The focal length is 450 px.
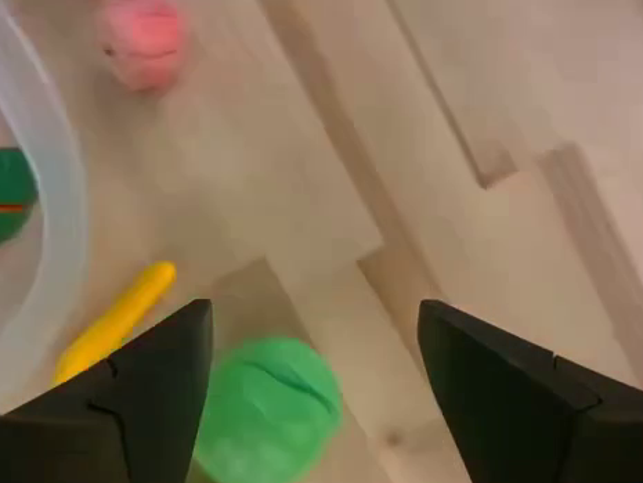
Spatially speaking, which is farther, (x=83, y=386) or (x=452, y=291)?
(x=452, y=291)

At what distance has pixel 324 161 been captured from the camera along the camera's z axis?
0.572 feet

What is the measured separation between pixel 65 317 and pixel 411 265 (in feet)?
0.448

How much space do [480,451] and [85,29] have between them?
180 millimetres

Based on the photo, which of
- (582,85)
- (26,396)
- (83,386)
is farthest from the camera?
(582,85)

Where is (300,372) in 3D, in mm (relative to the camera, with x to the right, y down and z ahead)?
(-7, 43, 148)

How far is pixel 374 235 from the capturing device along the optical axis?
180 mm

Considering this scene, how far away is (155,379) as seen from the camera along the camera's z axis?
66 mm

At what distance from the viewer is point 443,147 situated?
0.180 meters

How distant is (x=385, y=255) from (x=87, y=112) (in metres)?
0.126

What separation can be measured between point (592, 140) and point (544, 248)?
0.155 feet

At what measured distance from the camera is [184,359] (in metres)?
0.079

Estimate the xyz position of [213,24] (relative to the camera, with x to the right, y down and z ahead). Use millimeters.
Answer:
(-40, -81, 165)

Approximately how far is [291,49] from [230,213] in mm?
66

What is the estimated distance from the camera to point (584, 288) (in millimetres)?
194

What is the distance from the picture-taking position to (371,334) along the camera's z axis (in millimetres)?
183

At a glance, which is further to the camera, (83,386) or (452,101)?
(452,101)

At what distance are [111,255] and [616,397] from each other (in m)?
0.159

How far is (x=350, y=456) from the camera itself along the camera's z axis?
18.6 centimetres

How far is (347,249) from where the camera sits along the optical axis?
17.9 cm

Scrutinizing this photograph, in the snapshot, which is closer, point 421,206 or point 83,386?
point 83,386

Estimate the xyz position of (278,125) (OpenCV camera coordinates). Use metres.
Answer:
(-0.017, -0.044, 0.171)

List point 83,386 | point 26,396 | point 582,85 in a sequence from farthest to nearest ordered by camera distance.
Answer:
point 582,85 > point 26,396 > point 83,386
